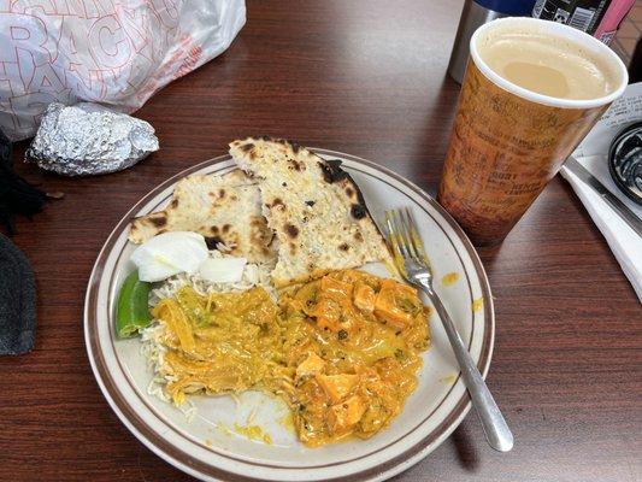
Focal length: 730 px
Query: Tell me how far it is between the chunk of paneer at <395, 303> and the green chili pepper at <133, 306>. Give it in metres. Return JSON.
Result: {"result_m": 0.162}
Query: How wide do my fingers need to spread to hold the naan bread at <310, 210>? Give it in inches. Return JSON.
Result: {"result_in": 3.3}
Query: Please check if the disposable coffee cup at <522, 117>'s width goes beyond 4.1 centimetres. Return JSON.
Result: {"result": true}
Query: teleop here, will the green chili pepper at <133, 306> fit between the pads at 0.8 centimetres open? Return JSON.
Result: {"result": false}
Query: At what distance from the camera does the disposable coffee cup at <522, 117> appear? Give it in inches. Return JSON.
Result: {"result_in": 16.6}
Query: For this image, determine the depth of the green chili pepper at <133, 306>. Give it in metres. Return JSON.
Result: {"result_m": 0.438}
